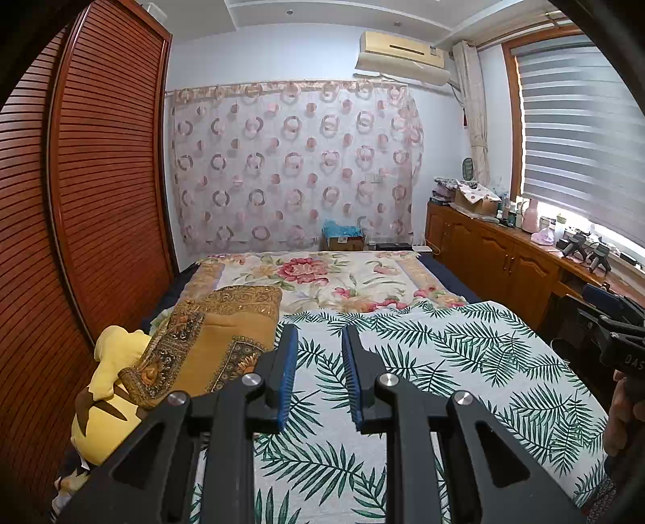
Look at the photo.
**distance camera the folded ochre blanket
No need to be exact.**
The folded ochre blanket sits about 0.3 metres away.

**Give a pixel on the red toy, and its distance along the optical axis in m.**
I can't answer that: there isn't a red toy in the photo.

